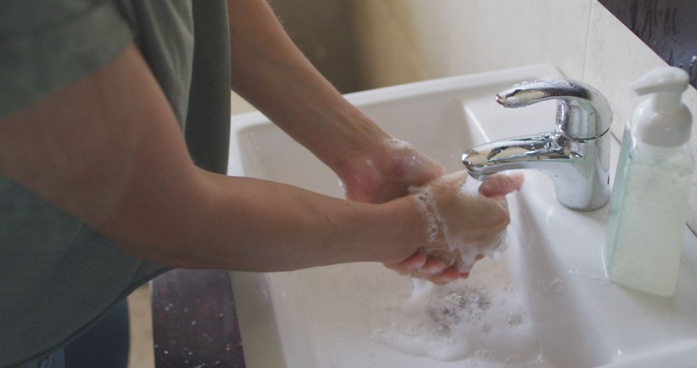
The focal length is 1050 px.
Q1. depth of the dispenser bottle cap at (662,108)
No need to be exact.
A1. 31 inches

Q2. More than 3 inches wide: is that true of the faucet lever handle at (570,104)?
A2. no

Q3. Based on this photo, what's the distance between the dispenser bottle cap at (662,108) and the chrome faucet at (557,146)? No need to be exact.
A3. 5 inches

Q4. Before I pick it up, is the dispenser bottle cap at (662,108) wider than 3 inches?
A4. no

